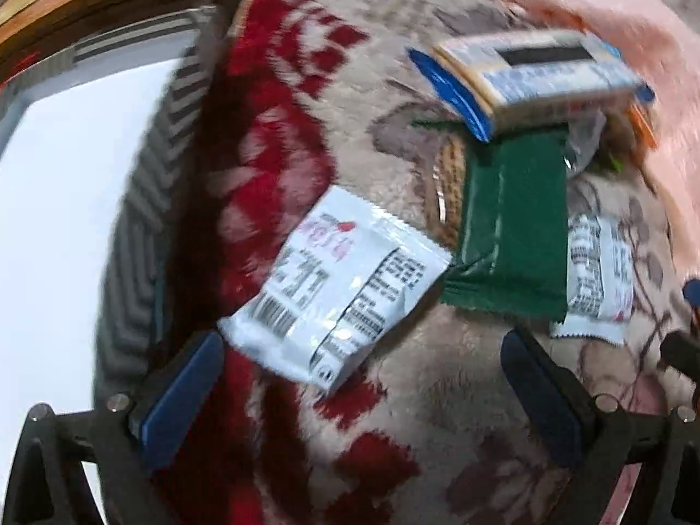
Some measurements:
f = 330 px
The horizontal direction the striped box at (148, 165) must move in the image to reach the shiny white packet is right.
In image terms, the vertical direction the shiny white packet must move to reach the striped box at (148, 165) is up.
